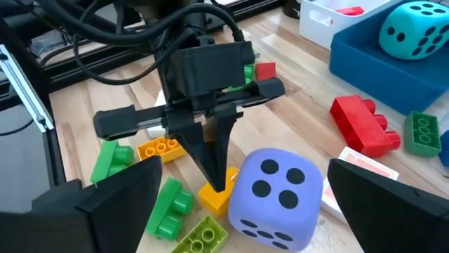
Suppose the right side of the image were blacked out. Would the green brick at (421, 135) be hidden?
Options: yes | no
yes
A person faces the camera. To push the green brick at (421, 135) toward the die at (275, 202), which way should they slide it, their right or left?
Options: right | left
right
In image coordinates where y increases downward, which object has the bigger y value: the die at (275, 202) or the green brick at (421, 135)?
Options: the die | the green brick
the die
